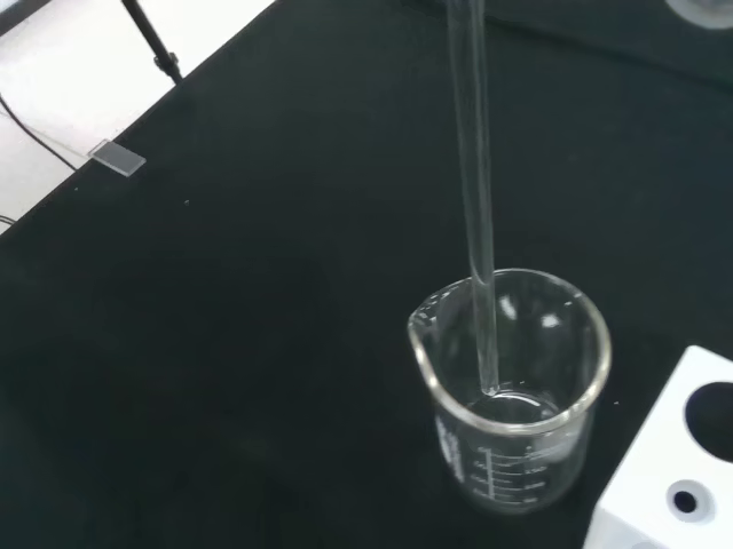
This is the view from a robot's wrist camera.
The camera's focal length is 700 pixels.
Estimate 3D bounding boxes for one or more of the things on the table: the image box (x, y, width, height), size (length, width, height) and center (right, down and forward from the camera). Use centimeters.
glass beaker: [408, 269, 202, 245]; [6.6, 6.5, 9.9]; [6.0, 5.4, 28.9] cm

